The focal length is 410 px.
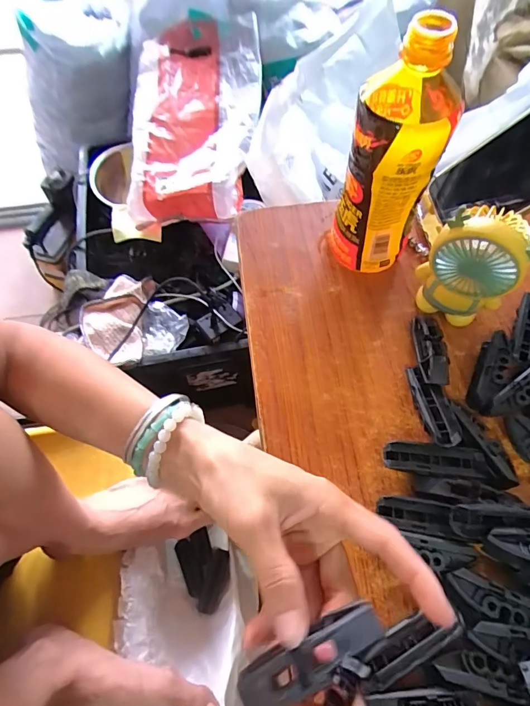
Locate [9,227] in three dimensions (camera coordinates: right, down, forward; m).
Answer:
(-0.791, -0.388, 1.257)

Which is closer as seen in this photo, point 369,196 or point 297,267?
point 369,196

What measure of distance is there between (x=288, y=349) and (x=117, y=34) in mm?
1038

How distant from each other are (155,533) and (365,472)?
28.2cm

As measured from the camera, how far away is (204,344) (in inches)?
26.99

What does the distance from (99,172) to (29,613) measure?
782mm

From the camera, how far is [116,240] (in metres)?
0.806

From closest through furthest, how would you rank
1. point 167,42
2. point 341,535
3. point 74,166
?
point 341,535
point 167,42
point 74,166

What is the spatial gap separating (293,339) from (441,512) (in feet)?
0.577

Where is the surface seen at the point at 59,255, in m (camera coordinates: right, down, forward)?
(-0.535, -0.255, 1.056)

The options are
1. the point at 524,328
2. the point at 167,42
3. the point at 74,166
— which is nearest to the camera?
the point at 524,328

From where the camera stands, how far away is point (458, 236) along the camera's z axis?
0.947 ft

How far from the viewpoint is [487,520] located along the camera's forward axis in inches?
10.42

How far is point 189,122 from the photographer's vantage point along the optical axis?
0.769 meters

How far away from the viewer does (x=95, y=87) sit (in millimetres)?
999

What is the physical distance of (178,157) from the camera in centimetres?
74.3

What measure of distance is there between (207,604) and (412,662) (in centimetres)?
33.5

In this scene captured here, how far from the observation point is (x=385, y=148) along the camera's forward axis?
27.7 centimetres

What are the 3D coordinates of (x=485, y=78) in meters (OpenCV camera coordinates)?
(0.540, -0.671, 0.993)

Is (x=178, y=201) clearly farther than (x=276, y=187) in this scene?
Yes

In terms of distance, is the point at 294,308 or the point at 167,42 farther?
the point at 167,42

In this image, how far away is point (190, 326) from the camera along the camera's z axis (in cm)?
75.3

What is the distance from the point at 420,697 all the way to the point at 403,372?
21.7 cm
